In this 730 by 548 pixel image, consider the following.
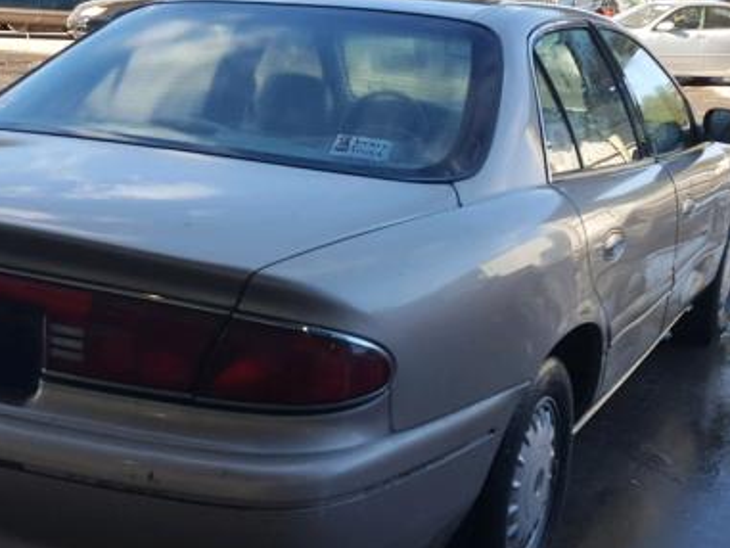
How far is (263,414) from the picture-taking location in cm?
232

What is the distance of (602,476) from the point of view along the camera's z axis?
13.8 ft

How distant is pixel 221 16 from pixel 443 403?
168 centimetres

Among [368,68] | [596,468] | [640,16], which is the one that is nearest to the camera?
[368,68]

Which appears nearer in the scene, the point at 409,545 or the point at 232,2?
the point at 409,545

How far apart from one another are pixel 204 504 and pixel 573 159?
5.82ft

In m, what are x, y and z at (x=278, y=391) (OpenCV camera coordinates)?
(-0.17, 0.23, 2.30)

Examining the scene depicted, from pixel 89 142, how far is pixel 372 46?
90 cm

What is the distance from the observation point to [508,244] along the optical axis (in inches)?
114

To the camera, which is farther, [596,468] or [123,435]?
[596,468]

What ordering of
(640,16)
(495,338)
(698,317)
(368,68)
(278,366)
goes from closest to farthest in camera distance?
(278,366) < (495,338) < (368,68) < (698,317) < (640,16)

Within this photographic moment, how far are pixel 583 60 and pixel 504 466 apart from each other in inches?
65.0

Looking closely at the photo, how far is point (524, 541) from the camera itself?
3240 mm

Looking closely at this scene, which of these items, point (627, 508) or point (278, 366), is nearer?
point (278, 366)

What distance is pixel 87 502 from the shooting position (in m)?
2.31

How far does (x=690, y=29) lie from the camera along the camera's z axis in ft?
71.9

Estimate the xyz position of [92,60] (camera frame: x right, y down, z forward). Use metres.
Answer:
(-0.85, -0.66, 3.66)

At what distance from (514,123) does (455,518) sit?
1.10 m

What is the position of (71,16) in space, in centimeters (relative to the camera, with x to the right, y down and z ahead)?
(-627, -552, 2518)

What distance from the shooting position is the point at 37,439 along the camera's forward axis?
7.61 ft

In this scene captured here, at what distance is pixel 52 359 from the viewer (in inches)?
94.4

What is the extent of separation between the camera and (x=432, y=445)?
2.54 meters

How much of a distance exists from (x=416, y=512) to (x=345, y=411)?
34 cm
